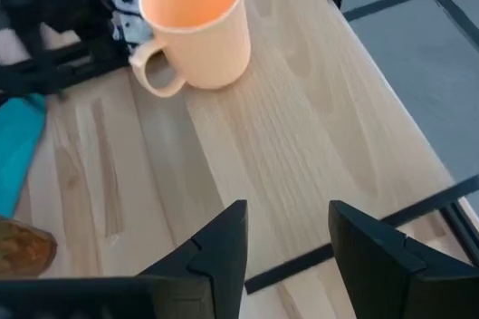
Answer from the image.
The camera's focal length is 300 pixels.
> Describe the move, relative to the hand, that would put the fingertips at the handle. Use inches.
Move 4.0 inches left, 2.4 inches up and 6.4 inches forward.
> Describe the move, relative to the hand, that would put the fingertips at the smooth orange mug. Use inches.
Move 2.6 inches left, 2.6 inches up and 6.3 inches forward.
